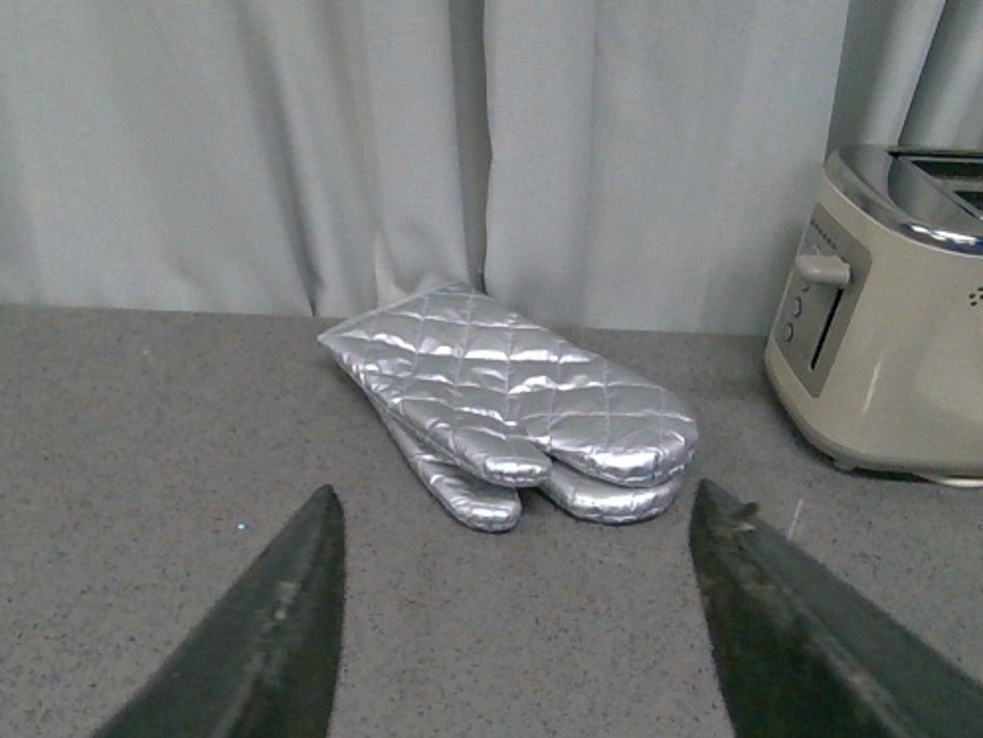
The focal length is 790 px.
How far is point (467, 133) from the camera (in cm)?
62.3
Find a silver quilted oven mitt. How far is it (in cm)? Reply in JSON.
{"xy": [495, 394], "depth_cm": 56.3}
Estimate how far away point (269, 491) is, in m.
0.52
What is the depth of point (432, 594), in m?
0.45
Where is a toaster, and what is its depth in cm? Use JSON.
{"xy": [916, 335], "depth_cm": 47.3}
